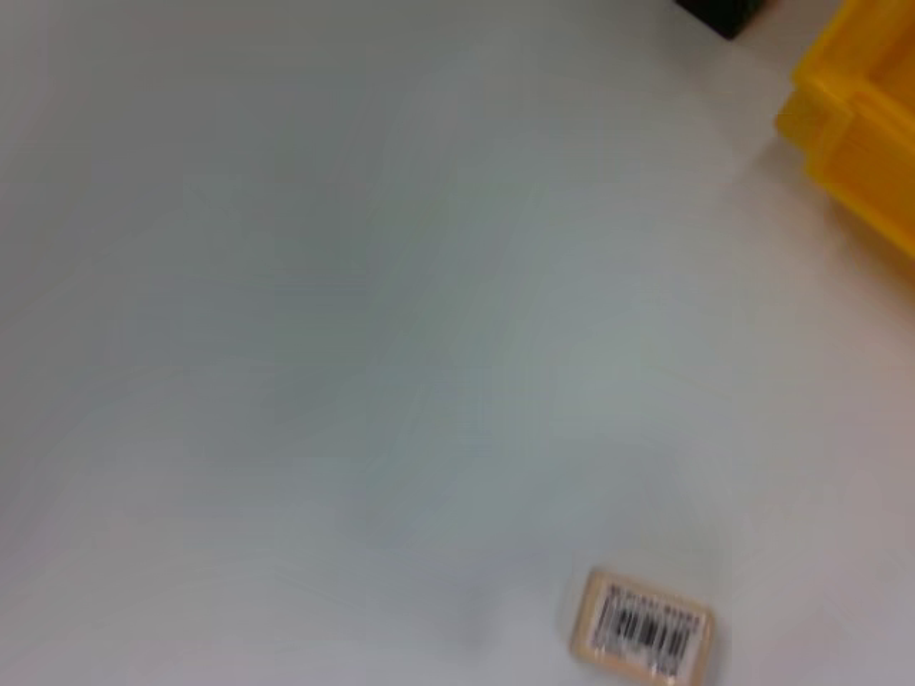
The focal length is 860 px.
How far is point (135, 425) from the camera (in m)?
0.25
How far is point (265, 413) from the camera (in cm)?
25.0
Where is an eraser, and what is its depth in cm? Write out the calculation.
Location: (639, 623)
Opposite edges: (578, 611), (709, 654)
Span in the image = sqrt((709 - 578)^2 + (654 - 611)^2) = 138 px
Real span ≈ 3.4 cm
Depth = focal length * real span / span in the image = 860 * 3.4 / 138 = 21.2 cm
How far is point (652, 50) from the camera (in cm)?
26.9
